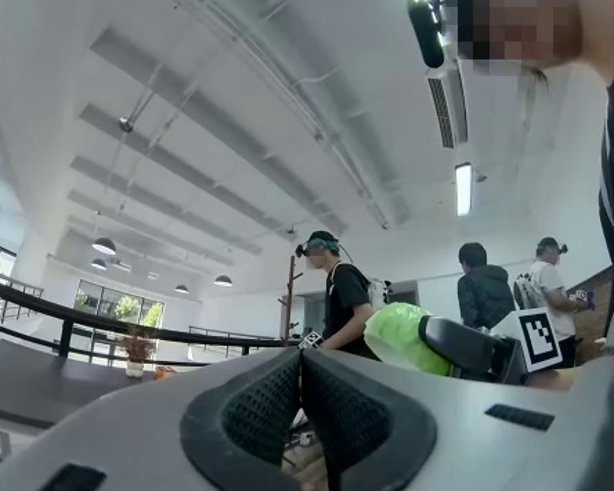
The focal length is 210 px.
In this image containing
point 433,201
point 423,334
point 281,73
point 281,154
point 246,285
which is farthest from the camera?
point 246,285

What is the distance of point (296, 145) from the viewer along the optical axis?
10.044 feet

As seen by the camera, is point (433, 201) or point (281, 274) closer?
point (433, 201)

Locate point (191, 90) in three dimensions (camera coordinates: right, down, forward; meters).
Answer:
(-1.425, -1.952, 2.053)

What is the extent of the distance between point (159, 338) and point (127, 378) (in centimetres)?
48.1

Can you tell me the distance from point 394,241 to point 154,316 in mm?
7993

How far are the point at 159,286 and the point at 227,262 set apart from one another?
269.1cm

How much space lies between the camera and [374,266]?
4716mm

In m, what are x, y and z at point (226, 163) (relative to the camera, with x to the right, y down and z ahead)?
(-1.485, -1.517, 3.562)

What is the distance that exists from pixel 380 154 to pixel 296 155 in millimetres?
1326

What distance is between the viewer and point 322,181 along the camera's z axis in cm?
379.7

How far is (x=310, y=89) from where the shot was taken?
1985 mm

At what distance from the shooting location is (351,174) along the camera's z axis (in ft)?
10.360

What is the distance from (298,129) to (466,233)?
151.65 inches

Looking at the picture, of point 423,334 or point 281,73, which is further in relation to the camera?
point 281,73

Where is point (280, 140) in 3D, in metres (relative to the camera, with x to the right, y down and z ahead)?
(-0.402, -1.604, 2.970)

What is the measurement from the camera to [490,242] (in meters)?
3.424

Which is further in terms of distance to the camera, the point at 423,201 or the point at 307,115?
the point at 423,201

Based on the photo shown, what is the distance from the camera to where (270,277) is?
624.1cm

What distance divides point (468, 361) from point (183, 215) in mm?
5954

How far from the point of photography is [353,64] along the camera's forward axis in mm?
1811

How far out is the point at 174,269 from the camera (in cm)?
690.2

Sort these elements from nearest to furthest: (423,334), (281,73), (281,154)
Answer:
(423,334)
(281,73)
(281,154)
